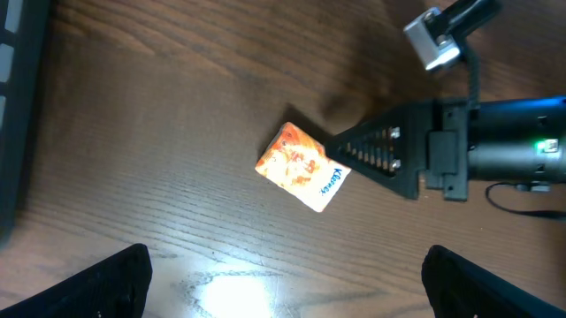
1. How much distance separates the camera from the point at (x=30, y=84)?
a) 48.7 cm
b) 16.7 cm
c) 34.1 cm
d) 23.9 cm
d
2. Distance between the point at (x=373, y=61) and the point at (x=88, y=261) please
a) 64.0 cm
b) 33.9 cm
b
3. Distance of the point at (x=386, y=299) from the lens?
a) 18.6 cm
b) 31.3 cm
b
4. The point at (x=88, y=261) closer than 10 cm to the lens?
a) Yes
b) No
b
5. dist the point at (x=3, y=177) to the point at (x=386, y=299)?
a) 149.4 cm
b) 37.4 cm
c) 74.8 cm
b
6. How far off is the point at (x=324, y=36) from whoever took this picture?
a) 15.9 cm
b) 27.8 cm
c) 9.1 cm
b
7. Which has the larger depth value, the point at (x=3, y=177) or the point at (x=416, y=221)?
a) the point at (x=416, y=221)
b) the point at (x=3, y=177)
a
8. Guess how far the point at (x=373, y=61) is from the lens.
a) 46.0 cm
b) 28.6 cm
b
